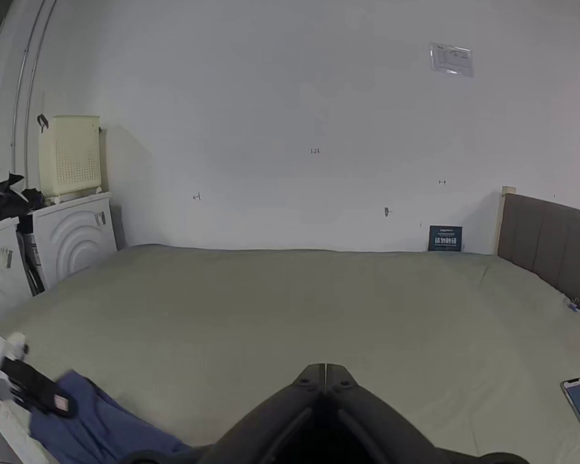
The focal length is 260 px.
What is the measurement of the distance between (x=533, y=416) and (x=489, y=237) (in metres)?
1.080

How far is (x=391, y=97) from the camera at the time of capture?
104.8cm

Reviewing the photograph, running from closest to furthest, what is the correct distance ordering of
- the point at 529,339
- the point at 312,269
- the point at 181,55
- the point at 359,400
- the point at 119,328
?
the point at 359,400 < the point at 529,339 < the point at 119,328 < the point at 312,269 < the point at 181,55

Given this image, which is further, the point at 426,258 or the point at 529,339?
the point at 426,258

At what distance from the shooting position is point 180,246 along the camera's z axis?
4.756 ft

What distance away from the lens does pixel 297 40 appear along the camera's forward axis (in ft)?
3.521

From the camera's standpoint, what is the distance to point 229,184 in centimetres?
130.4

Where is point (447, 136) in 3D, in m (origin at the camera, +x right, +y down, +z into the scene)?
(0.721, -0.471, 1.024)

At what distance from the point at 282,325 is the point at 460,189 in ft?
3.423

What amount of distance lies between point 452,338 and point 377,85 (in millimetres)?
1098

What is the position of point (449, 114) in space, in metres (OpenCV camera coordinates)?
(0.731, -0.578, 0.997)

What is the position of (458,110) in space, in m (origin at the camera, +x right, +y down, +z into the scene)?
(0.776, -0.605, 0.981)

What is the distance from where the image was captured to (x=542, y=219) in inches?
25.43

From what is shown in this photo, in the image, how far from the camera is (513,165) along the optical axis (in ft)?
3.115

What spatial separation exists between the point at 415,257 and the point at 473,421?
2.774ft

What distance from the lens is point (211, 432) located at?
12.62 inches

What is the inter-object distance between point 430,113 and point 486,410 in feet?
3.903

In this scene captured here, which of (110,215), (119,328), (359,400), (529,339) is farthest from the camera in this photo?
(110,215)

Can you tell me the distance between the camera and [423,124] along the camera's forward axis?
1.040 meters

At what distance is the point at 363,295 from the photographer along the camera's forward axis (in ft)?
2.436

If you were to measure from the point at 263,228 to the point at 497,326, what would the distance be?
1.082 m

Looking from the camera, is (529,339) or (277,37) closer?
(529,339)

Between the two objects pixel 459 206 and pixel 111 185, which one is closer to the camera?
pixel 459 206
